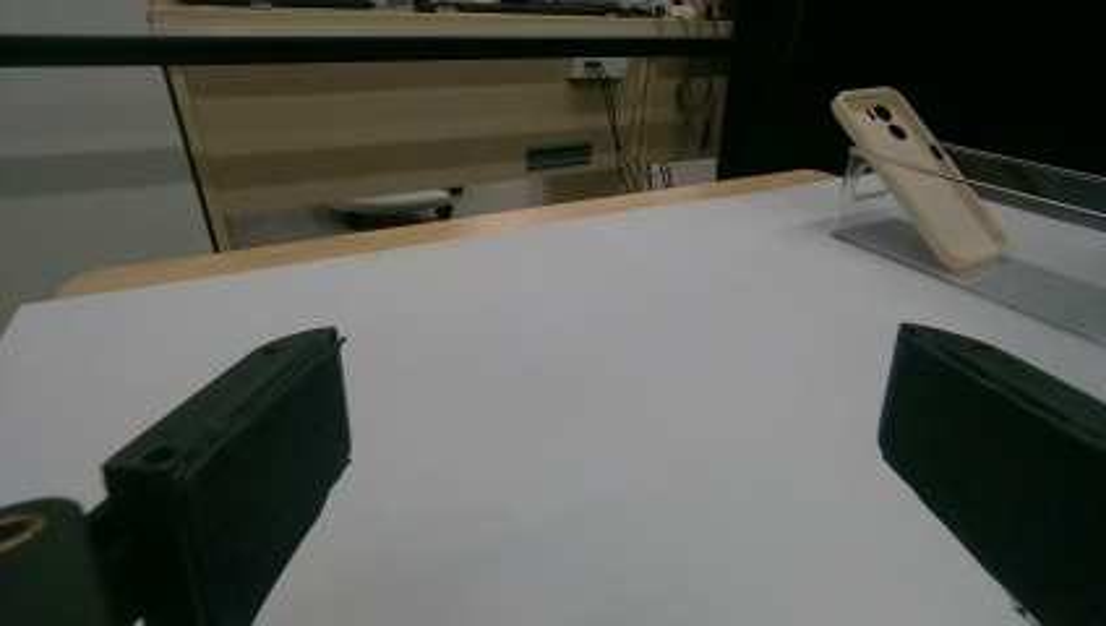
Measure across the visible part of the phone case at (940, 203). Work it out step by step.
True span ≈ 17.4 cm
Edges: (858, 90), (985, 265)
Apparent span = √((985 - 858)² + (265 - 90)²) = 216 px
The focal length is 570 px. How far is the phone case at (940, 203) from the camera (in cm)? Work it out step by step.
Distance from the camera = focal length × true span / apparent span = 570 × 17.4 / 216 = 45.9 cm
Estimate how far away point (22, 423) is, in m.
0.24
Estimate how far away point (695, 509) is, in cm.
21.7
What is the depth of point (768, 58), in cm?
134.7
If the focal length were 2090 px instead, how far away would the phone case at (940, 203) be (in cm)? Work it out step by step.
Distance from the camera = focal length × true span / apparent span = 2090 × 17.4 / 216 = 168.4 cm
